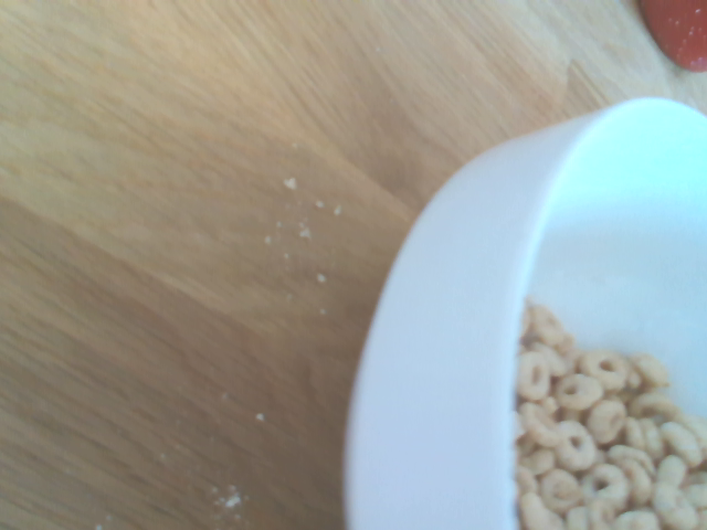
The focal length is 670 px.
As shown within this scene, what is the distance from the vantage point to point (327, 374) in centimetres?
14.6

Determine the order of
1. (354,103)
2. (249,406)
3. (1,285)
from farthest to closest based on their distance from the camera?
(354,103), (249,406), (1,285)

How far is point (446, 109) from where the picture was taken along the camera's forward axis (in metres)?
0.188

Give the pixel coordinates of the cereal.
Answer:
(582,432)

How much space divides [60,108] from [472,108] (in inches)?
4.59

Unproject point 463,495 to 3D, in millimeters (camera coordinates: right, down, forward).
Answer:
(12, 26, 75)

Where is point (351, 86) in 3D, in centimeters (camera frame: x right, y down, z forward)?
(-0.1, -4.2, 16.5)

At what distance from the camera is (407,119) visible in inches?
6.93

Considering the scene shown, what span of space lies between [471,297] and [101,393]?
0.222 feet

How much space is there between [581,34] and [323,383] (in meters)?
0.172

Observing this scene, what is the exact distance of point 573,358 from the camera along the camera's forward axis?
0.576ft

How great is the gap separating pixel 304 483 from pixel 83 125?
0.267 feet

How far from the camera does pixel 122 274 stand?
0.120 meters

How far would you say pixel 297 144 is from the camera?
5.94 inches

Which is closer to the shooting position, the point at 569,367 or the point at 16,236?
the point at 16,236

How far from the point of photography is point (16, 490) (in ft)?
0.342

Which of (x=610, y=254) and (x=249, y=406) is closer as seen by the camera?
(x=249, y=406)

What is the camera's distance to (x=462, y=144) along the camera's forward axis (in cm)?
18.9
